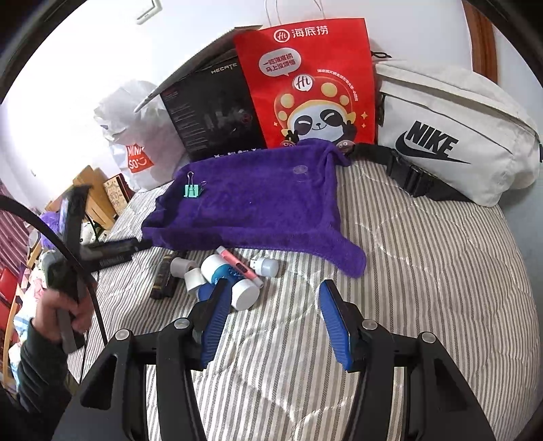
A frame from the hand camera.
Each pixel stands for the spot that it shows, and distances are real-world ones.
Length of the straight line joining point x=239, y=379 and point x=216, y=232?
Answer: 18.8 cm.
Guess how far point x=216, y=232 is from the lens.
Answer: 27.6 cm.
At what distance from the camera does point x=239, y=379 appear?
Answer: 17.6 cm.
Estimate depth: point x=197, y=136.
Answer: 43.6 cm.
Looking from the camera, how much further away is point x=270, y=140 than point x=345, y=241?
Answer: 18.1 cm.
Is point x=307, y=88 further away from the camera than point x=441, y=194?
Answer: Yes.
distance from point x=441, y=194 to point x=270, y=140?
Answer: 34.1 cm.
